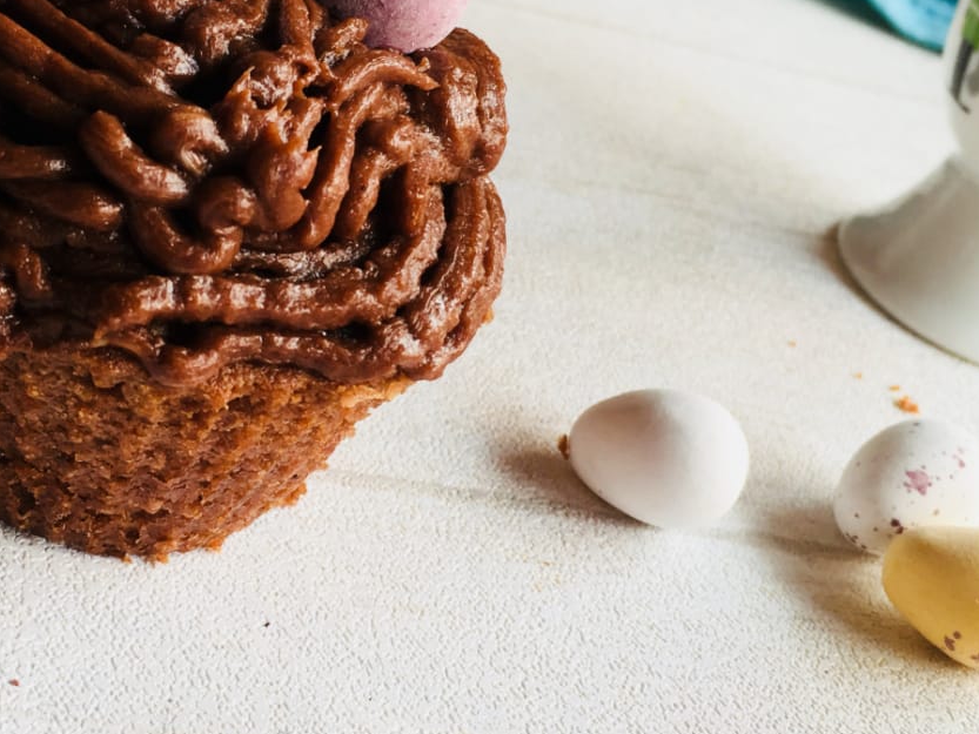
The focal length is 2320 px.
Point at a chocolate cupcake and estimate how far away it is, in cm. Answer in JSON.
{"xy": [138, 216], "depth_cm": 22.1}
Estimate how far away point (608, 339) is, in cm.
31.1
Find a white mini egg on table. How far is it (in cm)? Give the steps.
Pixel: (661, 457)
Edge pixels: (569, 436), (745, 476)
Span in pixels = √((745 - 569)² + (476 - 436)²) = 180 px
Real span ≈ 2.1 cm
Depth = focal length · real span / span in pixels = 2320 · 2.1 / 180 = 27.1 cm
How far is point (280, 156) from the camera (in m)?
0.222
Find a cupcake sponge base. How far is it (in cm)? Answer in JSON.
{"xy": [84, 416], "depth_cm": 23.3}
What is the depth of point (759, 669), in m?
0.261
